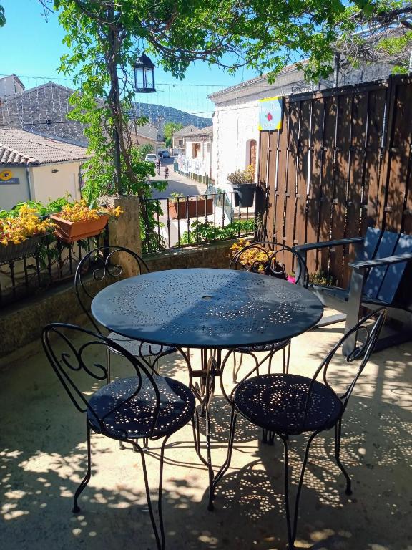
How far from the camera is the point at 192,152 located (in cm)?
4081

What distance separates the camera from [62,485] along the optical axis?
2.02 meters

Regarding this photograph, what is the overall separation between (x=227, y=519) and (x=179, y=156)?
4683 centimetres

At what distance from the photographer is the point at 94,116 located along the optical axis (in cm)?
449

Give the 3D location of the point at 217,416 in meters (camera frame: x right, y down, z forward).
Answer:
(0.07, 0.84, 2.56)

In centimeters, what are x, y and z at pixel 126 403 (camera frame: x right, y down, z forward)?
(-35, 57, 189)

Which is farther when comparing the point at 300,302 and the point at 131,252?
the point at 131,252

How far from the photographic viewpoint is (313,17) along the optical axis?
4578 millimetres

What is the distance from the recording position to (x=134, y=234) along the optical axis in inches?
166

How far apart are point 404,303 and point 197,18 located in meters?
3.57

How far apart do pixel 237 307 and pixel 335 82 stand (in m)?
9.69

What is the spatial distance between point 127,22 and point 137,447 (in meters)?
3.58

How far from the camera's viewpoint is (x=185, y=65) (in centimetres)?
483

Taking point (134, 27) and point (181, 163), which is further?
point (181, 163)

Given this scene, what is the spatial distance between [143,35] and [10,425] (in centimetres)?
351

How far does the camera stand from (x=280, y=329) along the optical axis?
1.88 meters

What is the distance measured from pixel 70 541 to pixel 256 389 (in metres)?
0.99

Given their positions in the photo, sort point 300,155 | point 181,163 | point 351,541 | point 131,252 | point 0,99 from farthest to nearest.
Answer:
point 181,163 > point 0,99 > point 300,155 > point 131,252 > point 351,541

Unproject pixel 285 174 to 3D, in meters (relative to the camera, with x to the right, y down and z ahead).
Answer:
(0.89, -1.12, 4.78)

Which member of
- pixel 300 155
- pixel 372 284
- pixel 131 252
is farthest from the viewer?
pixel 300 155

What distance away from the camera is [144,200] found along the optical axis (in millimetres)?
4660

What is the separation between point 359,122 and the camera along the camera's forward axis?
381 cm

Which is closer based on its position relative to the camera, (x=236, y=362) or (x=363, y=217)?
(x=236, y=362)
